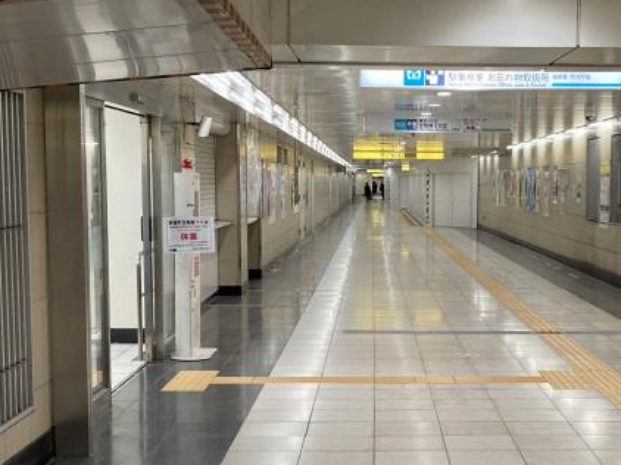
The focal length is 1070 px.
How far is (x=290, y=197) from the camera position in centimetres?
2521

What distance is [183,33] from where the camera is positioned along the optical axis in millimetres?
3886

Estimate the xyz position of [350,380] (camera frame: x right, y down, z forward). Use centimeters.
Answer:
(34, 123, 877)

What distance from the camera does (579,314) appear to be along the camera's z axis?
1307 cm

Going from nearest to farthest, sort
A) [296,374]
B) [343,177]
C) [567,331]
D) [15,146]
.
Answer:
[15,146] < [296,374] < [567,331] < [343,177]

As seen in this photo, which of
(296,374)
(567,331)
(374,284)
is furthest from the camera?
(374,284)

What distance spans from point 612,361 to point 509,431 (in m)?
3.00

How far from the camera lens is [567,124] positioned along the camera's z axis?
60.4ft

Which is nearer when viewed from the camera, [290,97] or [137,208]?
[137,208]

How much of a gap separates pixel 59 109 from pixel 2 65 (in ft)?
6.07

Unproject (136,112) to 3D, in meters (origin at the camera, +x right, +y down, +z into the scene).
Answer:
(-1.41, -0.97, 9.02)

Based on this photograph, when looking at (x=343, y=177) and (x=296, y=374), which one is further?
(x=343, y=177)

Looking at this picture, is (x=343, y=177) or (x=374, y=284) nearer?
(x=374, y=284)

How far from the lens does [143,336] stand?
9.69m

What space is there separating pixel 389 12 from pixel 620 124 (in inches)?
430

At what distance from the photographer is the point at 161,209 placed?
996cm

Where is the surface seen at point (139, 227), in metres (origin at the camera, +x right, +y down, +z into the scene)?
(-1.62, -0.04, 10.44)

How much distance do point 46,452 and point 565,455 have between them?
10.1 ft

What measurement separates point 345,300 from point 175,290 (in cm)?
534

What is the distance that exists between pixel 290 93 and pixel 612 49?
7.00m

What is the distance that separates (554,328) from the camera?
38.5 ft

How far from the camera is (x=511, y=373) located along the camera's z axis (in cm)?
903

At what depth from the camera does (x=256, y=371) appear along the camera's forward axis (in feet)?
30.3
